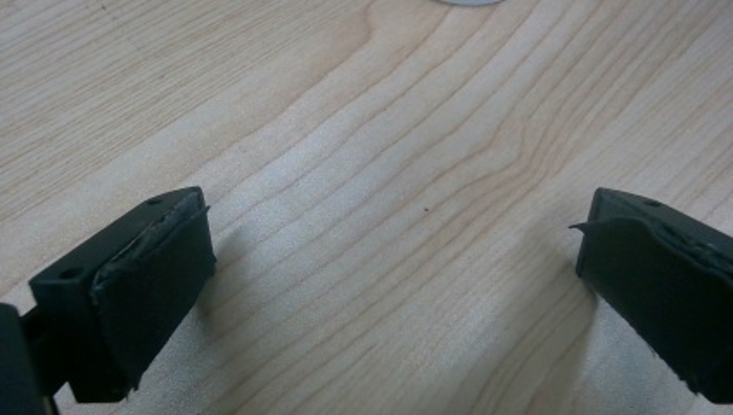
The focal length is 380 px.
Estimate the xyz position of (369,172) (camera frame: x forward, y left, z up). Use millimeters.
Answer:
(106, -1, 10)

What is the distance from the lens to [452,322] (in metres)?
0.09

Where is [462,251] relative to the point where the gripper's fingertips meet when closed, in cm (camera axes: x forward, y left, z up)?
(-1.4, -1.5, -0.9)

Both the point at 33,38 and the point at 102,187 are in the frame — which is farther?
the point at 33,38

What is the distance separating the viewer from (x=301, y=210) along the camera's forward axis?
102 millimetres

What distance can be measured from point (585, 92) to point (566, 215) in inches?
1.74

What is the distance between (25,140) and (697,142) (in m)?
0.20

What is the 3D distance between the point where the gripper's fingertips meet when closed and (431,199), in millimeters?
12

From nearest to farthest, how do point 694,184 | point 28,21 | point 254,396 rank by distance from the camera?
point 254,396 → point 694,184 → point 28,21

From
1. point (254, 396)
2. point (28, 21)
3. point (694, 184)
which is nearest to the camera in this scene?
point (254, 396)

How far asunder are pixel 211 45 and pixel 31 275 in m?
0.08

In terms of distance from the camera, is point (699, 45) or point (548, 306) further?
point (699, 45)

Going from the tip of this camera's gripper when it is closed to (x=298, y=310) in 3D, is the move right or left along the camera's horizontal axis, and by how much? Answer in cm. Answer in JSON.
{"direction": "left", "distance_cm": 2.7}

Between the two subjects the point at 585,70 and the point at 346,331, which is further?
the point at 585,70

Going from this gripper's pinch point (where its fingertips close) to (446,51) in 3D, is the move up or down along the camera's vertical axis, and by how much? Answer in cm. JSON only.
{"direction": "up", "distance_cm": 5.4}

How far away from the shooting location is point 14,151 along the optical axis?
0.353 ft

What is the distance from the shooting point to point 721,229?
101mm

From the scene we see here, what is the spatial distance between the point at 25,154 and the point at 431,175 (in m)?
0.12

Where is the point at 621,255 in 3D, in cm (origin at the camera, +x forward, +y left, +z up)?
(7.4, -5.1, -0.9)

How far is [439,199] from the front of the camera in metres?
0.10

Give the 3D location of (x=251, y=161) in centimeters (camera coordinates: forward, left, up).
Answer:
(10.7, 3.3, 1.3)

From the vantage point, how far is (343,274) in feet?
0.31

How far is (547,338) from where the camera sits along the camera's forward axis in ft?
0.29

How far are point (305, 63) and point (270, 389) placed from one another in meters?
0.10

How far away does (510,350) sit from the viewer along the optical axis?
0.09m

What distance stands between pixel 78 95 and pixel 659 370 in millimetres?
176

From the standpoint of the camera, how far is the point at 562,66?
0.399 ft
